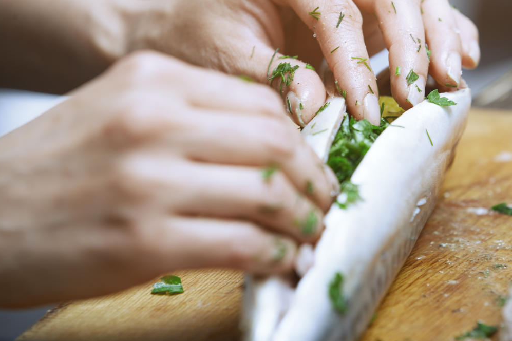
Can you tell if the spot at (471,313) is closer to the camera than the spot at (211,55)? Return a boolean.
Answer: true
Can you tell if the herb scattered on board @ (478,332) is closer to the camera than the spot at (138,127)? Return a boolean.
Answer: false
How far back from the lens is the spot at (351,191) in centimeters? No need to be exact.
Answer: 29 centimeters
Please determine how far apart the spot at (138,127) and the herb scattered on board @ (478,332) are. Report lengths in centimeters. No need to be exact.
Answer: 16 centimeters
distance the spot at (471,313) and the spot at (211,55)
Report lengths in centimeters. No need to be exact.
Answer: 22 centimeters
